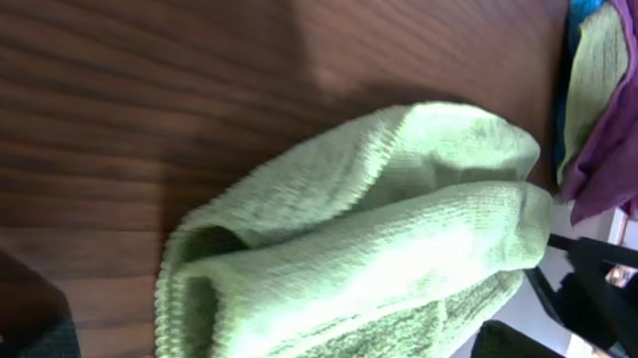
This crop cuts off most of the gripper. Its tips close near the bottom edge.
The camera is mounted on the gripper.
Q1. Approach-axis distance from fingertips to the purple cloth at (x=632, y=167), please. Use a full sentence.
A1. The purple cloth at (x=632, y=167) lies ahead of the gripper tips, along the gripper axis, by 10.1 inches.

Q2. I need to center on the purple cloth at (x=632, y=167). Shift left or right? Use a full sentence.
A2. In this image, the purple cloth at (x=632, y=167) sits on the gripper's right.

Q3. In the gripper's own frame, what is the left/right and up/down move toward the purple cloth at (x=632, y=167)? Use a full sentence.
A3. The alignment correction needed for the purple cloth at (x=632, y=167) in the gripper's frame is 11.9 inches to the right and 2.7 inches down.

